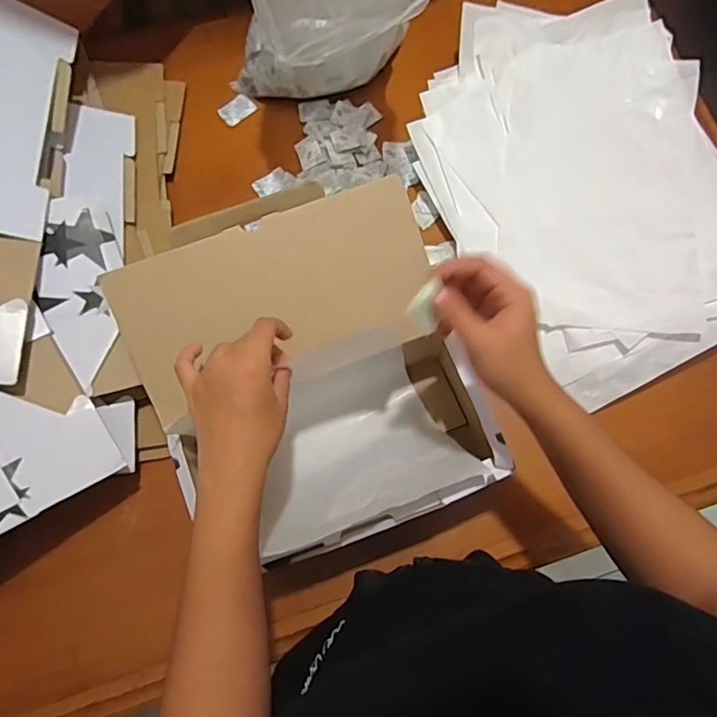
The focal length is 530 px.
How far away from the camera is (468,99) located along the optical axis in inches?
25.18

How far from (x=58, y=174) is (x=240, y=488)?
1.418ft

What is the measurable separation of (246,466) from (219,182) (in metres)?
0.417

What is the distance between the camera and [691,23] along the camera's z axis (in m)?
1.710

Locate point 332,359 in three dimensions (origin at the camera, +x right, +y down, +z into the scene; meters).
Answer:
(-0.024, 0.003, 0.492)

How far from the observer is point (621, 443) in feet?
1.871

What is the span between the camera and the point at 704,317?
0.549 meters

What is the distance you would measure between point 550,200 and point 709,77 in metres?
1.519

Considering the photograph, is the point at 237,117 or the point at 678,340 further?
the point at 237,117

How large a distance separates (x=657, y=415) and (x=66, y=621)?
679 millimetres

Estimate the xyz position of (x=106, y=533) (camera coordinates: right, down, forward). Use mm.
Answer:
(-272, 191, 561)

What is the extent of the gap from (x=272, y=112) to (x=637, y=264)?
47.1cm

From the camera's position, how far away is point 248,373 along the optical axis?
0.379 metres

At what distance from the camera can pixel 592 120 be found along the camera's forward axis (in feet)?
2.080

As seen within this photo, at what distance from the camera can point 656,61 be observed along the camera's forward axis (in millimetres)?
648

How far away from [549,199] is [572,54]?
182mm

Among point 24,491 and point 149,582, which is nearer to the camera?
point 24,491

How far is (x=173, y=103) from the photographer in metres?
0.685

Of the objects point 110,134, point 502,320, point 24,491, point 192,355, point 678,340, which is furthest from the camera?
point 110,134

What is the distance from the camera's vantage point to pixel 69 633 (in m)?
0.542

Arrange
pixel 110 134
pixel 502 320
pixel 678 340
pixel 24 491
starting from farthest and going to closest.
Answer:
pixel 110 134 > pixel 678 340 > pixel 24 491 > pixel 502 320

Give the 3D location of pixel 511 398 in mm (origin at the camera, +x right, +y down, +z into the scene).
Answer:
(113, 30, 384)

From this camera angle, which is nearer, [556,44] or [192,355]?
[192,355]
